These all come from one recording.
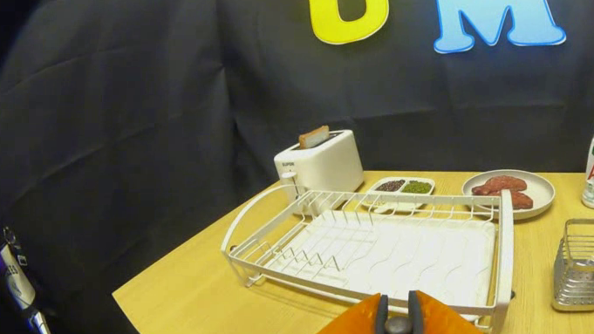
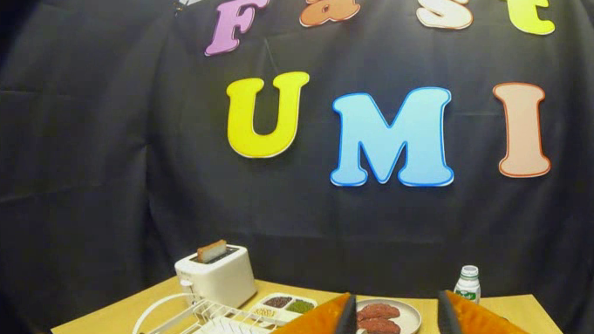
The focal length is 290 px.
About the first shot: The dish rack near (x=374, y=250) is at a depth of 43.3 cm.
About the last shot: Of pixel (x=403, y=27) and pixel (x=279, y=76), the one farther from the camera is pixel (x=279, y=76).
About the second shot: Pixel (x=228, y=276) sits 67.8 cm from the camera.
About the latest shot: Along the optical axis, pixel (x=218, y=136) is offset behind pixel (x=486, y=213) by 35.4 cm.
